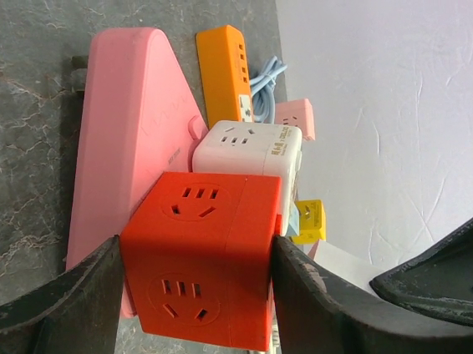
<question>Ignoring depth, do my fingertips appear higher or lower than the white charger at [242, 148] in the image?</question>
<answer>lower</answer>
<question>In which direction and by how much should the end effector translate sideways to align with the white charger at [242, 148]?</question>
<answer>right by 2.5 centimeters</answer>
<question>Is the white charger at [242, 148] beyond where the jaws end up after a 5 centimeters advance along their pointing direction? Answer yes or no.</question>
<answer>yes</answer>
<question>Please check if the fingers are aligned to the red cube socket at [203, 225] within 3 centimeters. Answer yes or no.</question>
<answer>yes</answer>
